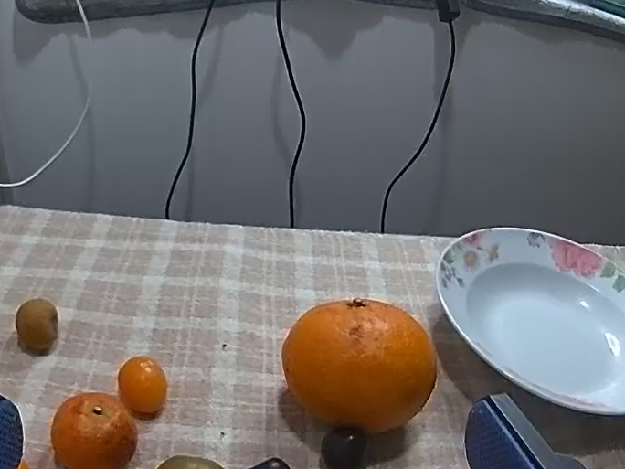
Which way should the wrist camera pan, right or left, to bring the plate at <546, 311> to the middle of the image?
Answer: right
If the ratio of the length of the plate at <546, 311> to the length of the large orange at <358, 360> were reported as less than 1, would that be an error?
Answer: yes
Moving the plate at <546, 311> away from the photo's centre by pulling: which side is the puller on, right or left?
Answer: right
